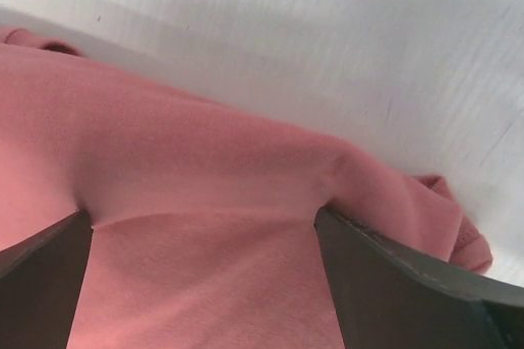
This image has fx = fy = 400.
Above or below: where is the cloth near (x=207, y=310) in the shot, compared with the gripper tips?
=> below
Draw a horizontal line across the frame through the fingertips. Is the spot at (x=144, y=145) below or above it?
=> above
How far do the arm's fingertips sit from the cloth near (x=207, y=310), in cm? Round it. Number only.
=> 4
